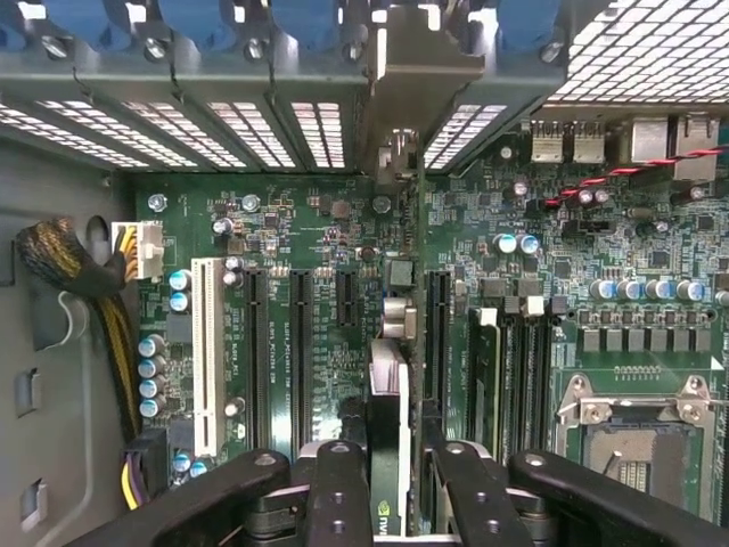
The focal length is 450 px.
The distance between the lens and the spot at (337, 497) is 8.4 centimetres.
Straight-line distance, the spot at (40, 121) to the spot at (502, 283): 17.5 centimetres.
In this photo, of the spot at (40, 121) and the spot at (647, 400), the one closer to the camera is the spot at (40, 121).
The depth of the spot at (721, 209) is 20.5 centimetres.
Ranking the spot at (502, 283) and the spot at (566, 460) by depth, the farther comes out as the spot at (502, 283).
